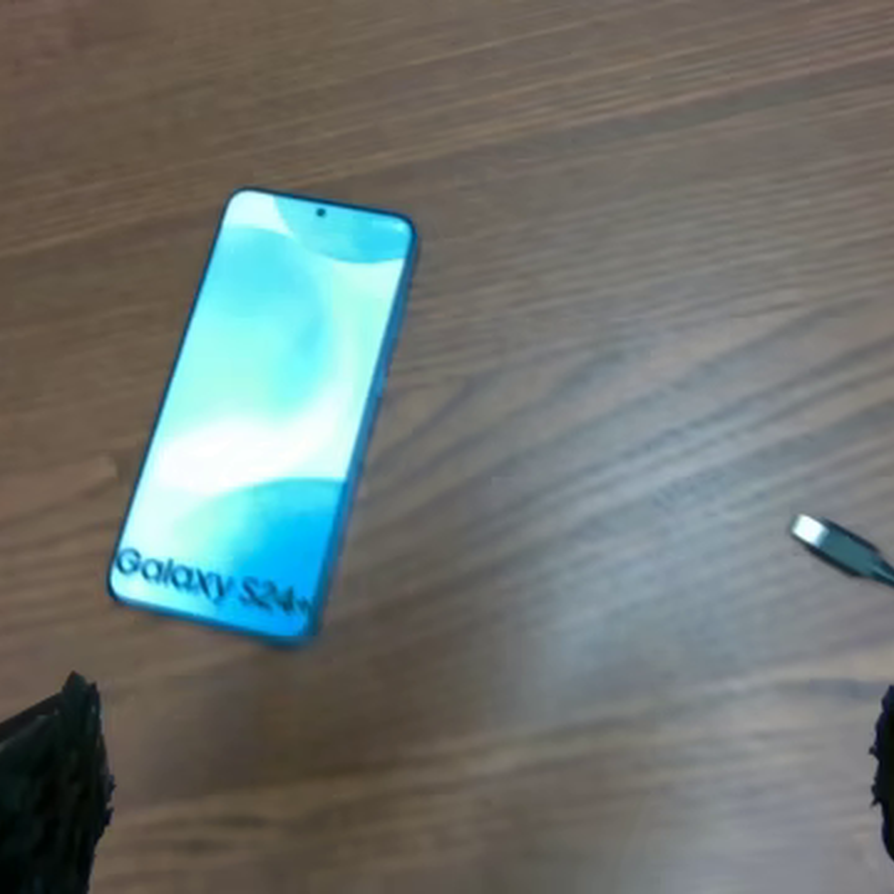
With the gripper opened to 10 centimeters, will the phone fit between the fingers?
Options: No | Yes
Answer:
Yes
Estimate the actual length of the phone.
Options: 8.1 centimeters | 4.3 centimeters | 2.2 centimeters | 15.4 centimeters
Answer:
15.4 centimeters
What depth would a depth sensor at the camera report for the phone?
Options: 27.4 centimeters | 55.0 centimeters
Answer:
27.4 centimeters
